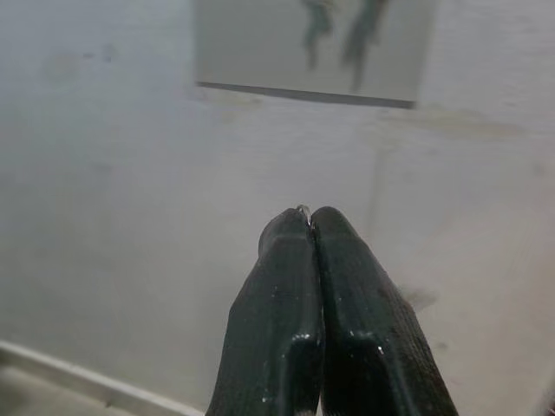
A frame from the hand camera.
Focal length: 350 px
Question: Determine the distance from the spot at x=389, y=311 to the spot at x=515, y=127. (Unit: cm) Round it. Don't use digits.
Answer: forty-three centimetres

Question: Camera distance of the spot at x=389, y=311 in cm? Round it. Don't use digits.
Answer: six centimetres

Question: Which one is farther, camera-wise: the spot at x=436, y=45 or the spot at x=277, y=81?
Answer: the spot at x=277, y=81

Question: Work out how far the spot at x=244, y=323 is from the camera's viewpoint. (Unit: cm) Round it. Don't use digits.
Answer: six centimetres

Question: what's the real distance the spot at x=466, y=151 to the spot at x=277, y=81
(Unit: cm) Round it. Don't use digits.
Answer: twenty-five centimetres

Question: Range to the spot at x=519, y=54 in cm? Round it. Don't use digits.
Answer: thirty-seven centimetres

